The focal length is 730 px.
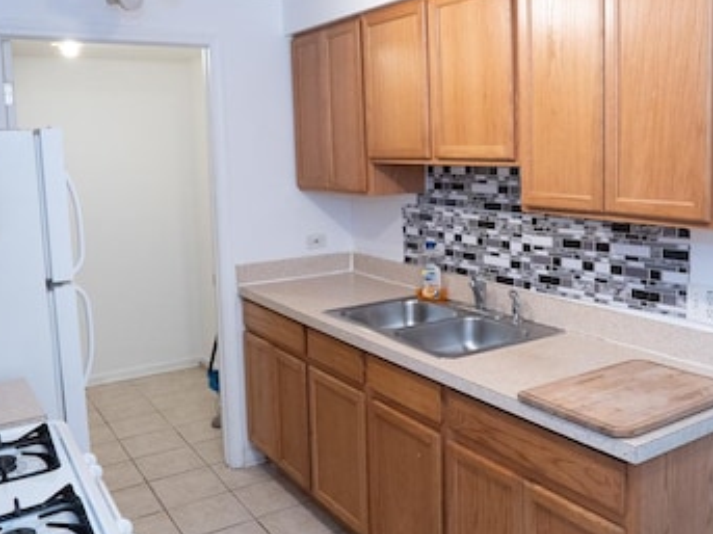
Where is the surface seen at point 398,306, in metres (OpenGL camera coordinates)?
(0.18, -0.17, -3.15)

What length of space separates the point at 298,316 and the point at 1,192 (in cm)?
119

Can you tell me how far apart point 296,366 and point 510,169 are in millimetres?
1240

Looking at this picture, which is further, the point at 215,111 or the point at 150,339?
the point at 150,339

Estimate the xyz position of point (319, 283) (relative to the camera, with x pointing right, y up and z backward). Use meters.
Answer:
(-0.18, -0.08, -3.59)

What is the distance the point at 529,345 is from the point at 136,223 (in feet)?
11.1

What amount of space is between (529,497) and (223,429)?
2172 mm

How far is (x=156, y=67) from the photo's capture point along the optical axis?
4.92m

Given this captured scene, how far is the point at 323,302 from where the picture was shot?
317cm

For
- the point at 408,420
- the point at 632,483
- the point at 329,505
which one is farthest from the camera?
the point at 329,505

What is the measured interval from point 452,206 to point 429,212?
0.54 feet

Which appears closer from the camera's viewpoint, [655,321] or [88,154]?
[655,321]

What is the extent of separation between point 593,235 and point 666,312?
361 mm

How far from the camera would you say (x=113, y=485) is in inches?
143

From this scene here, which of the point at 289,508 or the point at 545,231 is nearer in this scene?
the point at 545,231

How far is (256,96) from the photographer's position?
11.6 feet

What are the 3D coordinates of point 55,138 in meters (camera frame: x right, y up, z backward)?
(-1.02, 0.44, -2.52)

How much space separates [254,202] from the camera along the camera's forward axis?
142 inches

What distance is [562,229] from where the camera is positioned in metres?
2.54

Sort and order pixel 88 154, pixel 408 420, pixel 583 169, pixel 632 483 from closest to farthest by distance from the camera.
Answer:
pixel 632 483
pixel 583 169
pixel 408 420
pixel 88 154

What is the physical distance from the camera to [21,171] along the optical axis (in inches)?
97.4

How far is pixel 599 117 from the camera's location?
197cm

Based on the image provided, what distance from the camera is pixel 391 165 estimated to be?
312 cm
